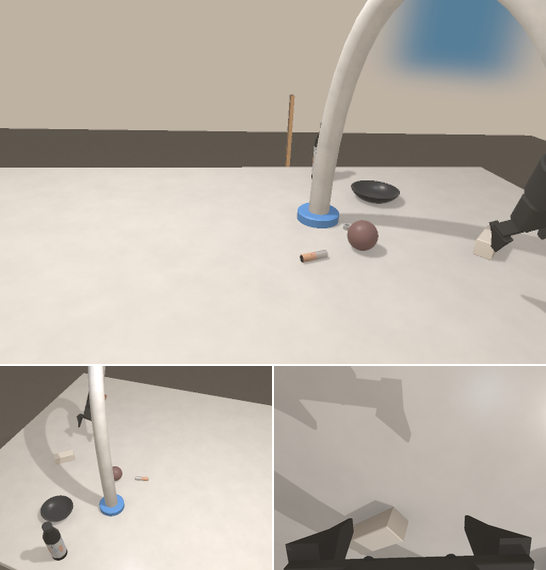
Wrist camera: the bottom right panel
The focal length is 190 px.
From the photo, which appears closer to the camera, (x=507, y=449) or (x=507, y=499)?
(x=507, y=449)

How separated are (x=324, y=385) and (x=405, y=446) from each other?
0.311 feet

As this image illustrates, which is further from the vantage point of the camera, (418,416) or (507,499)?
(507,499)

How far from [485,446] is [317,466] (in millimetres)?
196

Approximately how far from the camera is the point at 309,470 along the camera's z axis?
249mm

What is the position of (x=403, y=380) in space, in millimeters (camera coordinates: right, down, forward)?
(-6, -74, 164)

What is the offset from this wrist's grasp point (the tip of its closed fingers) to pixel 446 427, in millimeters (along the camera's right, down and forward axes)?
(34, -77, 43)

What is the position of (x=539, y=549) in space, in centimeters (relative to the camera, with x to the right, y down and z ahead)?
(16.6, 10.4, 25.0)

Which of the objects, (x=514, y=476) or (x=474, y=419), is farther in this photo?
(x=514, y=476)

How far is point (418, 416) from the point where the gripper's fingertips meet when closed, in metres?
0.097

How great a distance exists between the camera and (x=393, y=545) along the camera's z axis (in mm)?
311

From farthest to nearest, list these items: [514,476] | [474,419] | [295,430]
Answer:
[295,430]
[514,476]
[474,419]

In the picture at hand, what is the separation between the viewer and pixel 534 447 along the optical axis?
6.90 inches

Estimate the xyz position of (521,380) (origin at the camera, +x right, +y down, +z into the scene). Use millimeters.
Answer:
(84, -67, 147)

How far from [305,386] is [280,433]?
0.244ft

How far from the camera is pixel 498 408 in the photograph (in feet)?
0.532

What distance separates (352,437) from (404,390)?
0.077 metres

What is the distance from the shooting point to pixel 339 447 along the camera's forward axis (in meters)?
0.219

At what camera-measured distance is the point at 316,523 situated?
317 millimetres

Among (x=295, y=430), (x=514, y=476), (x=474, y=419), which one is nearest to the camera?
(x=474, y=419)

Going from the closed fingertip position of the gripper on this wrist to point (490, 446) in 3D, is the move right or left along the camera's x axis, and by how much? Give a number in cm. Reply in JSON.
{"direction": "right", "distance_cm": 7.6}

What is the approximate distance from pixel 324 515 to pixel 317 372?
207mm

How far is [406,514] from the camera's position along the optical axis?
26.1 centimetres

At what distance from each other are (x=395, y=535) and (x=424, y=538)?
0.207 ft

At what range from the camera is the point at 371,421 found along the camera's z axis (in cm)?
19.2

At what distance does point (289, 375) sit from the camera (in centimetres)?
18.1
